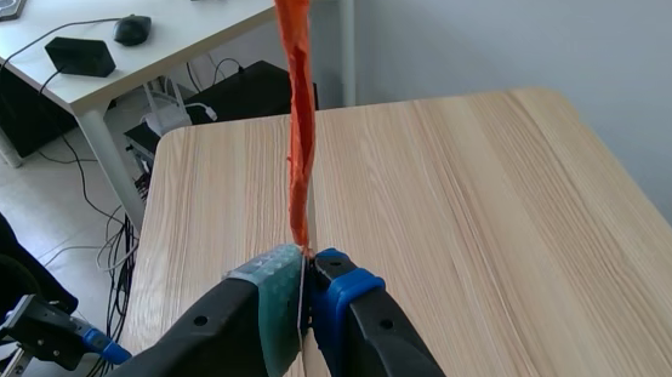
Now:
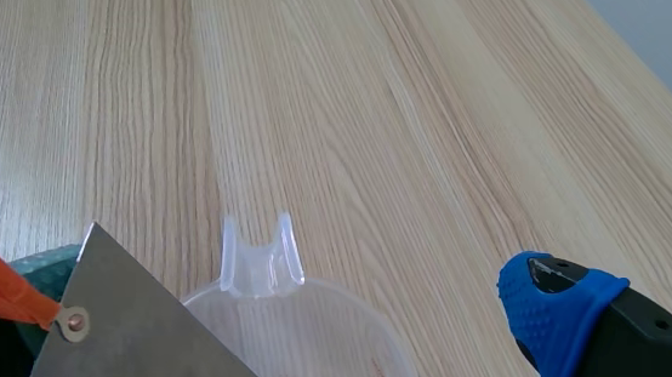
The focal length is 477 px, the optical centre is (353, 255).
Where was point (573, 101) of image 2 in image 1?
[600, 267]
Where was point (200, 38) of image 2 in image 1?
[318, 226]
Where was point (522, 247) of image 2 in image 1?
out of view
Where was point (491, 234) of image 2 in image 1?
out of view
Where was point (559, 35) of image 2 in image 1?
[594, 205]
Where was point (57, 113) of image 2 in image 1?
hidden
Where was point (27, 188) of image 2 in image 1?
hidden
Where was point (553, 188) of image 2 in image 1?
[577, 347]
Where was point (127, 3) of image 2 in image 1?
[270, 200]
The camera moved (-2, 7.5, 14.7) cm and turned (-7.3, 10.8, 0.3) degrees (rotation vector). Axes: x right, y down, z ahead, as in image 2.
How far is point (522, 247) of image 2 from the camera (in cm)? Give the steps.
Match in image 1: out of view, so can't triangulate
Depth ≈ 30.7 cm
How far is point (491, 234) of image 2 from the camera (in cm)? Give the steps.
Match in image 1: out of view, so can't triangulate
Depth ≈ 31.0 cm
